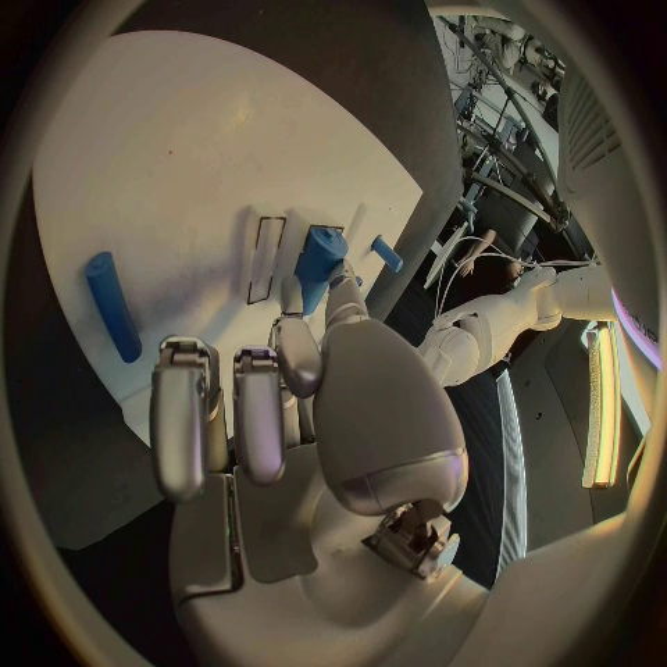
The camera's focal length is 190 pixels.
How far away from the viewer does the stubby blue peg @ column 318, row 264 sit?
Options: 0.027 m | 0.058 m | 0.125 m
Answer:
0.125 m
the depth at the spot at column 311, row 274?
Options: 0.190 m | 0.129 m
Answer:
0.129 m
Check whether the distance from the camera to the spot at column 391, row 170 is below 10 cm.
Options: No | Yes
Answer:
No
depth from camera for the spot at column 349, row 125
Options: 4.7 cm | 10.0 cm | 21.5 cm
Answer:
10.0 cm
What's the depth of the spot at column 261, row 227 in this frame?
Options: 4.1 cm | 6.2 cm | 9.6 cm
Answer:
9.6 cm
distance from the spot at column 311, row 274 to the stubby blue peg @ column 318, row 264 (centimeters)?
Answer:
0.8 cm.
